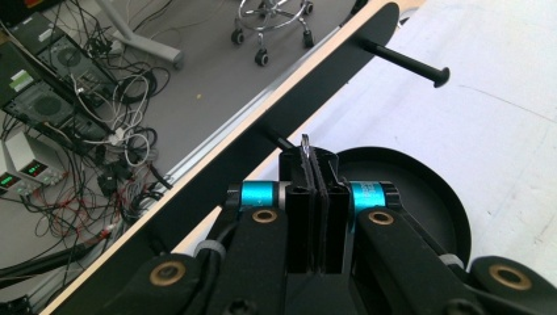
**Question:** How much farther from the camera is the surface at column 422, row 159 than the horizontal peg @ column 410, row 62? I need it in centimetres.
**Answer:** 17.7 centimetres.

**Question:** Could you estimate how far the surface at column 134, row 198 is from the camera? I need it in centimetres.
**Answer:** Somewhere near 115.2 centimetres.

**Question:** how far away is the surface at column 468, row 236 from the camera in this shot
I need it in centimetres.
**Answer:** Maybe 23.6 centimetres.

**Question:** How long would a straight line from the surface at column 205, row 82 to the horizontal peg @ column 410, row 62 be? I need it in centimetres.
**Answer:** Best guess: 136.2 centimetres.

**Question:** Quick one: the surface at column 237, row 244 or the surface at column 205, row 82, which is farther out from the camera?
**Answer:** the surface at column 205, row 82

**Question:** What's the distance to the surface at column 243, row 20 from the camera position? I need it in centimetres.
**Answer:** 149.0 centimetres from the camera.

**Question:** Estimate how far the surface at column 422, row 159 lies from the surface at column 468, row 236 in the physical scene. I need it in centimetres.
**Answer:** Straight line: 9.2 centimetres.

